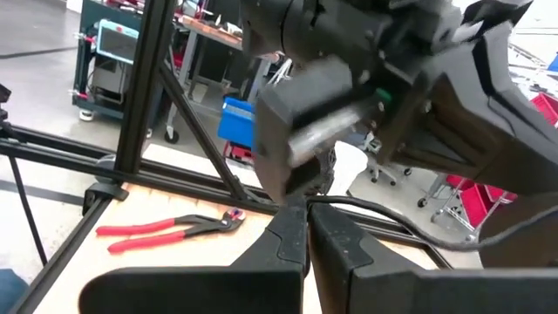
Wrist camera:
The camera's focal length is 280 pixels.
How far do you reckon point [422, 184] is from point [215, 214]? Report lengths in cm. 408.9 centimeters
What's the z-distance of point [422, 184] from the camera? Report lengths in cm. 400.7 centimeters
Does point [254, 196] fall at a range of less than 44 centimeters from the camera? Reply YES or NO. NO
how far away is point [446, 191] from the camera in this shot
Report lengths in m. 3.355 meters
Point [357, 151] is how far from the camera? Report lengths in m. 1.970 meters
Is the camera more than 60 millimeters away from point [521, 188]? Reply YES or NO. YES
